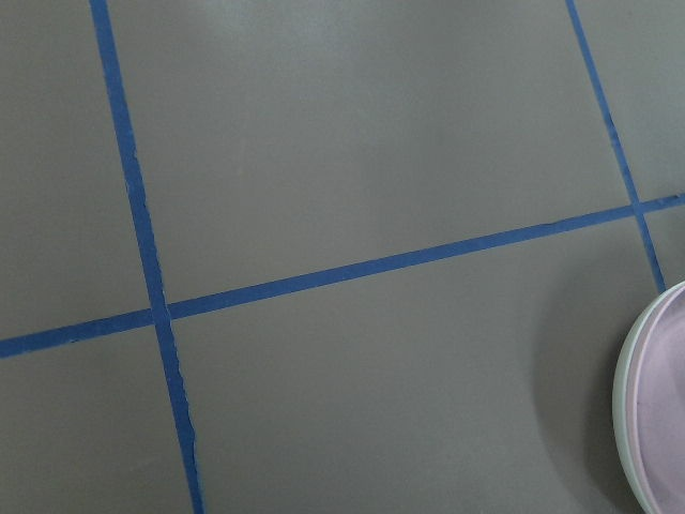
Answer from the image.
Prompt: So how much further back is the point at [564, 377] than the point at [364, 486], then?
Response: Approx. 5.9 cm.

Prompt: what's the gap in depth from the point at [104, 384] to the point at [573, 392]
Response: Approx. 9.4 cm.

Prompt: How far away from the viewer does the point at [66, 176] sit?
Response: Approx. 29.9 cm.

